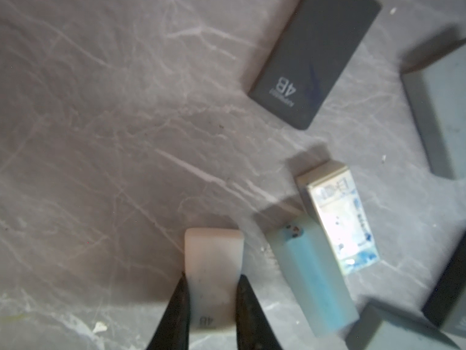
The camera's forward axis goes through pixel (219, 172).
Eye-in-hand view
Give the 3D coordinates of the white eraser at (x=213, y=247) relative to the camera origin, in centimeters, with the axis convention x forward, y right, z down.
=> (8.4, 0.0, 2.9)
